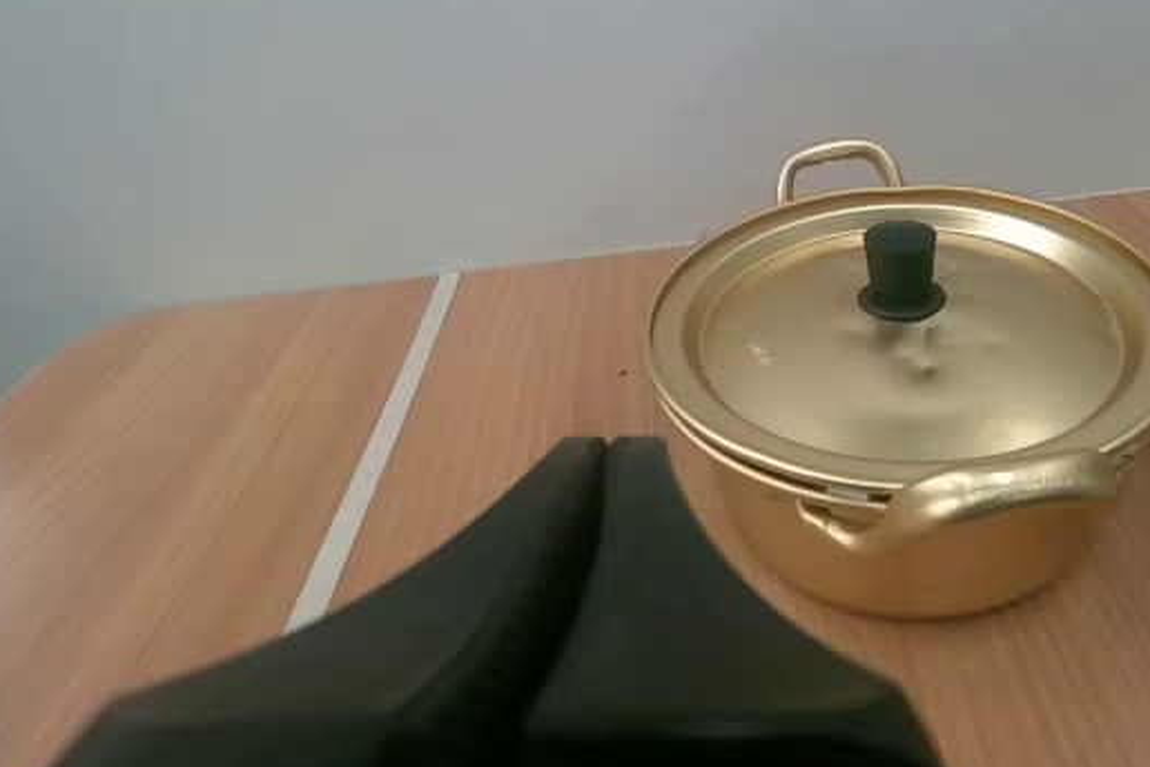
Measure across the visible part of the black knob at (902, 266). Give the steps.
Real span: about 3.2 cm
Endpoints: (902, 221), (902, 322)
Apparent span = 322 - 221 = 101 px
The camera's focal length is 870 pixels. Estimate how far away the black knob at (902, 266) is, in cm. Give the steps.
Distance = focal length * real span / apparent span = 870 * 3.2 / 101 = 27.6 cm
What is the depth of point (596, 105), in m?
0.456
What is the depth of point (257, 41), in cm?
43.1
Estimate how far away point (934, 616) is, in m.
0.257
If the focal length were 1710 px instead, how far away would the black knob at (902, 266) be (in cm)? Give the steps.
Distance = focal length * real span / apparent span = 1710 * 3.2 / 101 = 54.2 cm
